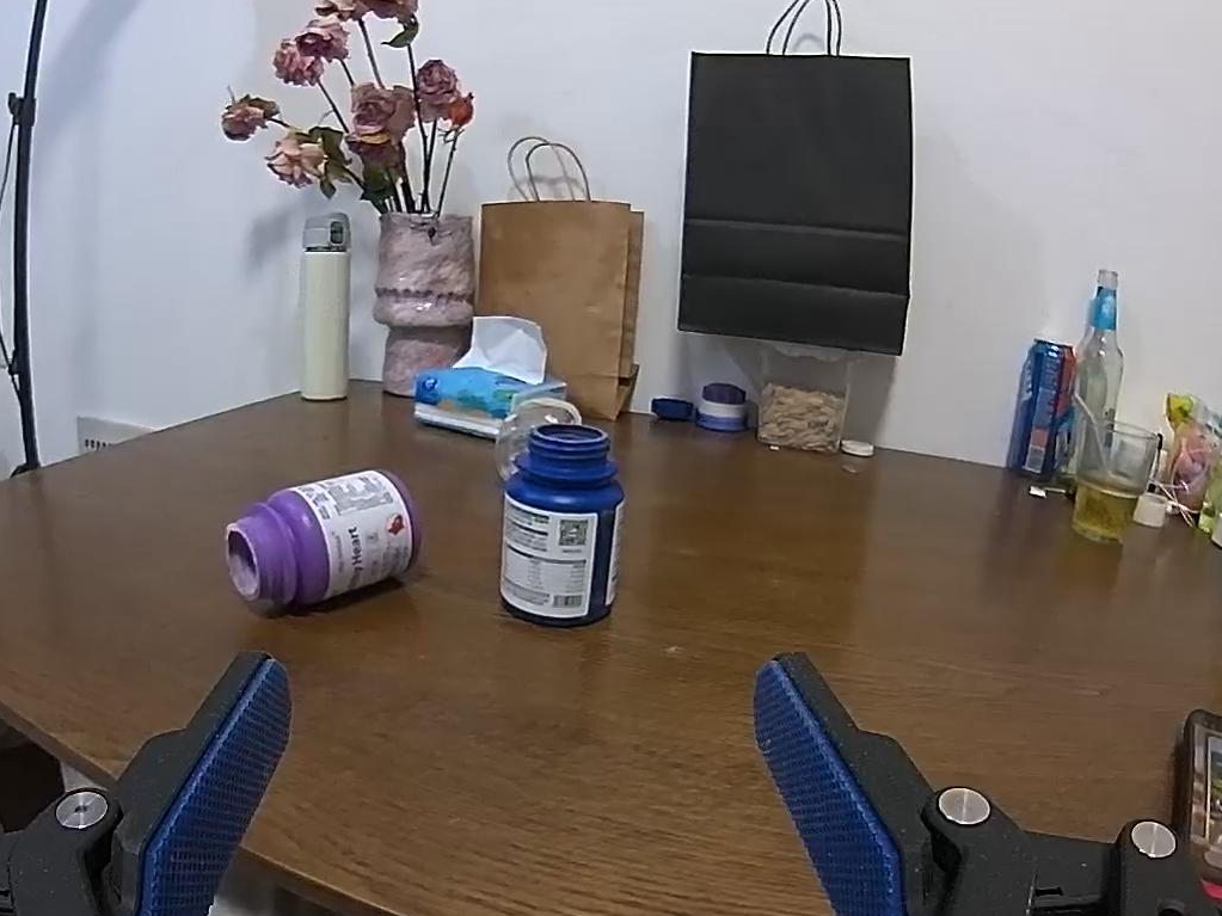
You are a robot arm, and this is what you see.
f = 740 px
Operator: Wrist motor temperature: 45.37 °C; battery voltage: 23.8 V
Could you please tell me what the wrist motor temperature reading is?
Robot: The wrist motor temperature is 45.37 °C.
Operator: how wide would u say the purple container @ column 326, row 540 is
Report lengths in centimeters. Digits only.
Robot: 6
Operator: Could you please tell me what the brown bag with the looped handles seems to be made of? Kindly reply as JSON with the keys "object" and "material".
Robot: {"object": "brown bag", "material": "paper"}
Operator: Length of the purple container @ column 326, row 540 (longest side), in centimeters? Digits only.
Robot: 11
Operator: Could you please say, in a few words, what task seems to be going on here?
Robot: Possibly picking up or tidying bottles
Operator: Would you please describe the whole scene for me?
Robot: A wooden table stands against a white wall, with an open blue bottle upright and a purple bottle lying on its side near the front. Behind them are a flask, a vase of pink flowers, a pack of tissues, paper bags and a clear tub, with drinks over to the right. Two blue-padded gripper fingers reach in from the bottom of the view.
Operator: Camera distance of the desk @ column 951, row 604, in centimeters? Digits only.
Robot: 41
